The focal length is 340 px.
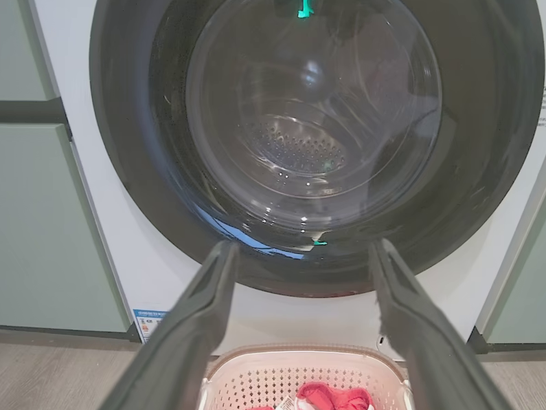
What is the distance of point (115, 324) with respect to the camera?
0.64m

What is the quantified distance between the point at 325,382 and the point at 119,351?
438 mm

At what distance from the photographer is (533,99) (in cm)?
31.8

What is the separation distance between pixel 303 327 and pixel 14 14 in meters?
0.57

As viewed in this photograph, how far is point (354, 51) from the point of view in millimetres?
377

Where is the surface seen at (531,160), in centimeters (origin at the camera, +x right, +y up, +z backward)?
(32.8, 5.7, -39.4)

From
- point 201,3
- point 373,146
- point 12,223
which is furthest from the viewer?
point 12,223

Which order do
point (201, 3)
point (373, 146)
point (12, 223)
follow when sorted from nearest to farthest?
1. point (201, 3)
2. point (373, 146)
3. point (12, 223)

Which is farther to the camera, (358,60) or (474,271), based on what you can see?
(474,271)

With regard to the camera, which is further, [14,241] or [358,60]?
[14,241]

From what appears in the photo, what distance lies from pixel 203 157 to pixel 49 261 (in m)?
0.32

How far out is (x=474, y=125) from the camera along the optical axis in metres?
0.35

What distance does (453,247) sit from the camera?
1.367ft

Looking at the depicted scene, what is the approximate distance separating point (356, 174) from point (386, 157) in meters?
0.05

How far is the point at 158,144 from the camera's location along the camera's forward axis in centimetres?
43.2

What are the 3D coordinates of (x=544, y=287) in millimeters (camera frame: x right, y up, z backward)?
(444, -135, -501)

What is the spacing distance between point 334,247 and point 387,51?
0.835 ft

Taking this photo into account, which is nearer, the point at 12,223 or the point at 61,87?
the point at 61,87

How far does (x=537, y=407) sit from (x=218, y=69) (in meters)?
0.77

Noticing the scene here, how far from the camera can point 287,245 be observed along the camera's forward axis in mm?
479

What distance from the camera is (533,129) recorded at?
330 mm

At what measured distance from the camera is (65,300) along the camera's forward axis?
61.8 centimetres

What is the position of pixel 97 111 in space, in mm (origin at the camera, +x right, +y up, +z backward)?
(-194, 104, -400)
